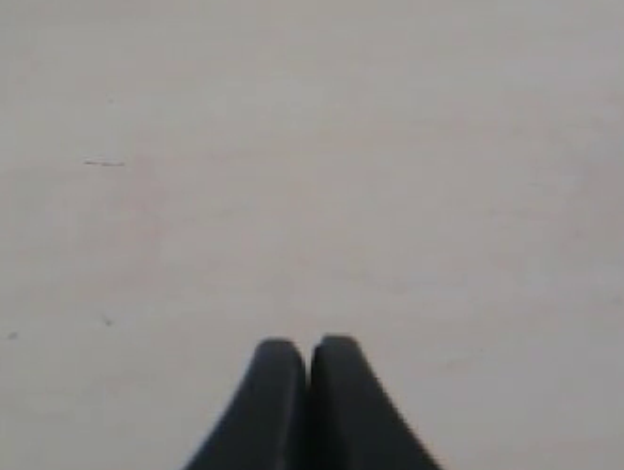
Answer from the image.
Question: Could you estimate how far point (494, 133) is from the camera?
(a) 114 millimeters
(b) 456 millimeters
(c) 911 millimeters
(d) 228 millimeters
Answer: (b) 456 millimeters

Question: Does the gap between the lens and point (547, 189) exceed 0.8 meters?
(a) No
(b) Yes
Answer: (a) No

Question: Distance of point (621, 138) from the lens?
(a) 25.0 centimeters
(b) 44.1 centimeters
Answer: (b) 44.1 centimeters

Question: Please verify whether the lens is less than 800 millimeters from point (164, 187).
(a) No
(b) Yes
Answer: (b) Yes

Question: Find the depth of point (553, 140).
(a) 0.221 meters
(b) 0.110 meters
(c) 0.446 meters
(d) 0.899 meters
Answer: (c) 0.446 meters

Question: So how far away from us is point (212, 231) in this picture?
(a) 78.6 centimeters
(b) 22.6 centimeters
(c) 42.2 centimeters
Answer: (c) 42.2 centimeters

